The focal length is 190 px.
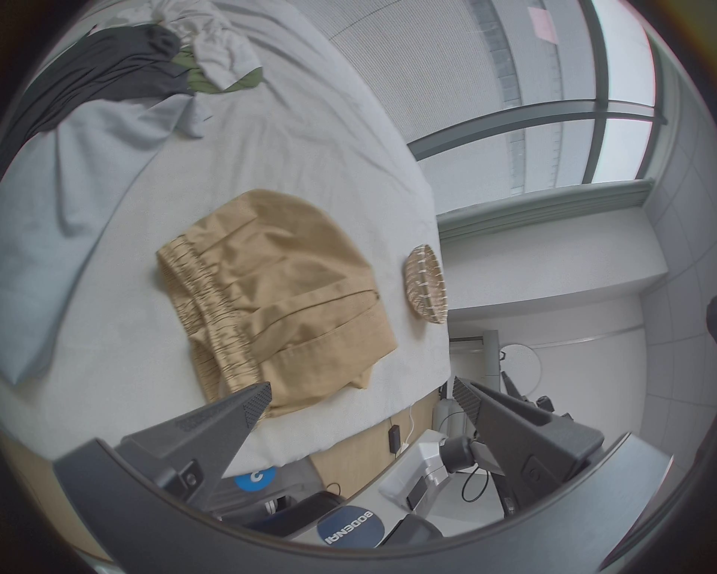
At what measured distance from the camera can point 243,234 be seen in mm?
206

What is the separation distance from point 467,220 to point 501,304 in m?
0.864

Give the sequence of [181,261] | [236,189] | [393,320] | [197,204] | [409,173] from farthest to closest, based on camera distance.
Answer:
[409,173] → [393,320] → [236,189] → [197,204] → [181,261]

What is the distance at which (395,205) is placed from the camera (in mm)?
653

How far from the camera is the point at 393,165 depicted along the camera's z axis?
0.725 m

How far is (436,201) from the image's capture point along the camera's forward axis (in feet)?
5.219

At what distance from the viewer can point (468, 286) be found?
1.782 meters

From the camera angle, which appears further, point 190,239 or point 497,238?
point 497,238

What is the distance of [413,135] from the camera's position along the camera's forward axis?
1.130 meters

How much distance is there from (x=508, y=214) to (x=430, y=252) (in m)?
1.455

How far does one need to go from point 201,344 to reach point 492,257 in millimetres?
2169

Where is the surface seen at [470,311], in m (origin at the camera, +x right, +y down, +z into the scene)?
(1.207, 0.249, 1.872)

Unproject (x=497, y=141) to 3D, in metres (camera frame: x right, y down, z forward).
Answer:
(0.980, -1.020, 0.949)

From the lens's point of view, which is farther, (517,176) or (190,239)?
(517,176)

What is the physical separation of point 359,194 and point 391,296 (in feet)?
0.895

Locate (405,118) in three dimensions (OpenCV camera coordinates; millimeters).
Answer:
(318, -1125, 1004)

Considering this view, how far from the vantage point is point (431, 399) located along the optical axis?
1.909 metres

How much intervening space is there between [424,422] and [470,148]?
2482 millimetres

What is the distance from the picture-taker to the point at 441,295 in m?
0.723

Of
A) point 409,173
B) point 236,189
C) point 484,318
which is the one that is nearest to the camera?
point 236,189

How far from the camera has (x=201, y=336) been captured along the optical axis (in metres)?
0.149

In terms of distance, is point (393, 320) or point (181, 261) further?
point (393, 320)

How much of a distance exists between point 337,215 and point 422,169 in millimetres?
1326
